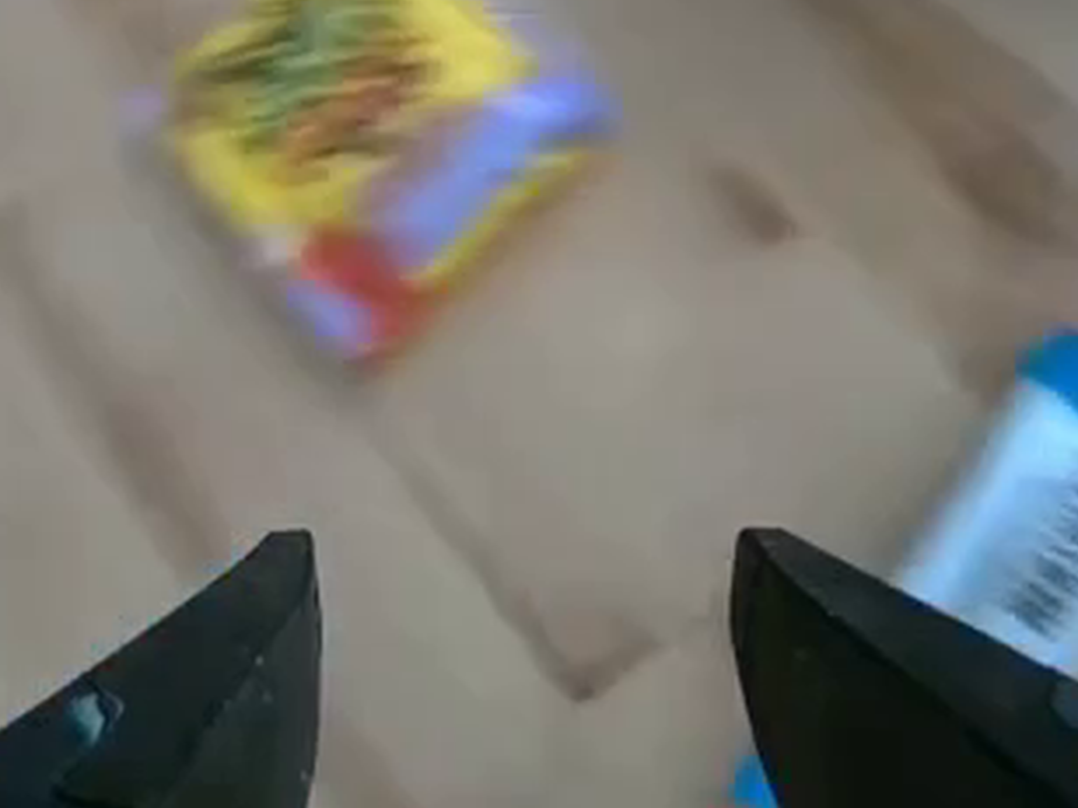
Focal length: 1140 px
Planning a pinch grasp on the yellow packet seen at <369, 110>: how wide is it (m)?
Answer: Roughly 0.068 meters.
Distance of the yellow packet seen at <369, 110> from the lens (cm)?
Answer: Looks like 21.8 centimeters.
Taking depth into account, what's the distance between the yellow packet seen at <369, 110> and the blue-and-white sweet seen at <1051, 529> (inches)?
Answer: About 5.5 inches.
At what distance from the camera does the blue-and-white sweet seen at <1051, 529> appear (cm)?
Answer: Its depth is about 17.5 centimeters.
